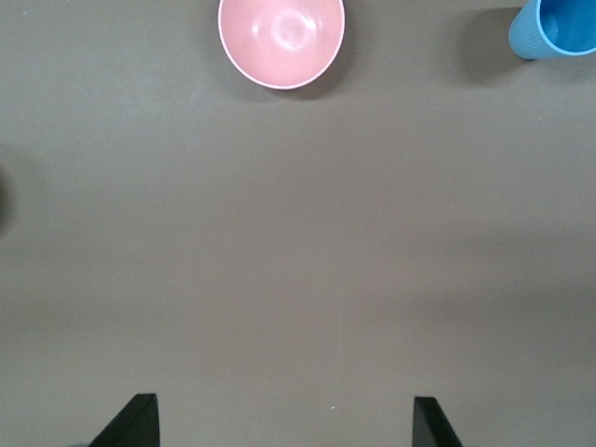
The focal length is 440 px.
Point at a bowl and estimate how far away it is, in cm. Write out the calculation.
Location: (282, 25)
Edge pixels: (220, 33), (343, 33)
Apparent span = 343 - 220 = 123 px
Real span ≈ 13.4 cm
Distance from the camera = focal length * real span / apparent span = 440 * 13.4 / 123 = 47.9 cm
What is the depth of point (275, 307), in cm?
60.1
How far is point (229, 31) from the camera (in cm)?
47.5
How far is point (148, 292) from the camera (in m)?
0.604
